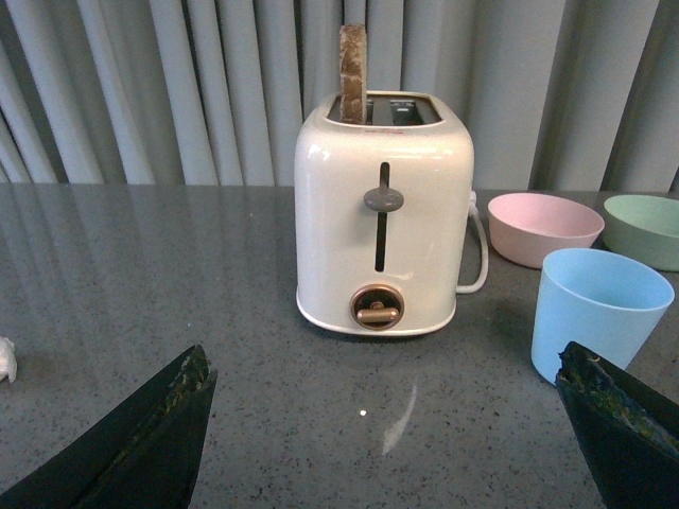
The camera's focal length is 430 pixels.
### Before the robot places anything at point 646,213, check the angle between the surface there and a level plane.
Roughly 60 degrees.

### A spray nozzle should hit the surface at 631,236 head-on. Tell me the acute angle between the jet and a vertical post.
Roughly 79 degrees.

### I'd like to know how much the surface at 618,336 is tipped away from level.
Roughly 85 degrees.

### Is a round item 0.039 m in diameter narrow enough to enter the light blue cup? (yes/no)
Yes.

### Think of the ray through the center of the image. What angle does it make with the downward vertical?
Roughly 62 degrees.

